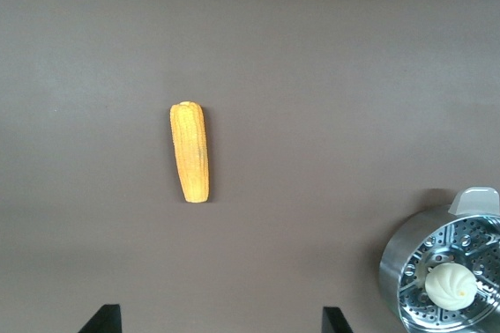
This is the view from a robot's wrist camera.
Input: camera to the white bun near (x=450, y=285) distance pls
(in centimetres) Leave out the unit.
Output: 54.8
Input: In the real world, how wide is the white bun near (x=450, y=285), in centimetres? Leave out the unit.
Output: 7.9
